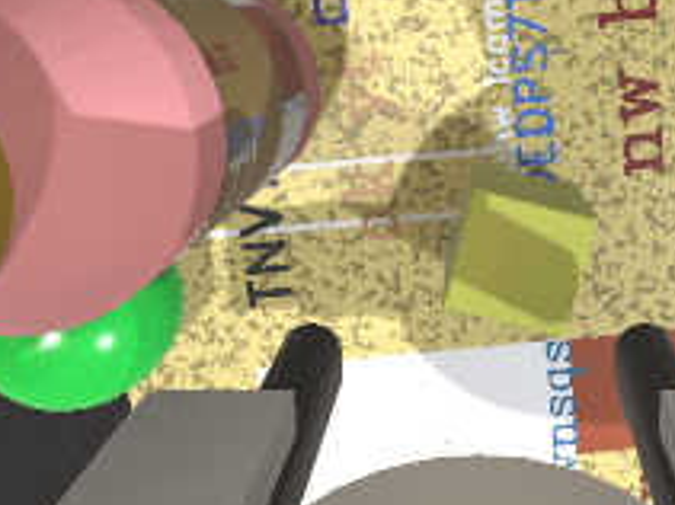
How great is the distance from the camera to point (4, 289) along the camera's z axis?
3.45 inches

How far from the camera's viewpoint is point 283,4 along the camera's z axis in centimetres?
15.9

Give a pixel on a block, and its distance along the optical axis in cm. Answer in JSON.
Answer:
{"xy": [519, 250], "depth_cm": 14.1}

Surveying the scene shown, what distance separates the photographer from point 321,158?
0.170 meters

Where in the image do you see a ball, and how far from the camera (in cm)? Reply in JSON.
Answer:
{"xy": [87, 353], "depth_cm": 15.3}

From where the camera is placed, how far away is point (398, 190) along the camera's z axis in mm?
169

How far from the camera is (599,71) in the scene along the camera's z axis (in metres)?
0.150

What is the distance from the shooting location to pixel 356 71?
161mm

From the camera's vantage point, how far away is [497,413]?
184 mm

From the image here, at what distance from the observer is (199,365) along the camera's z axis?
19.4cm
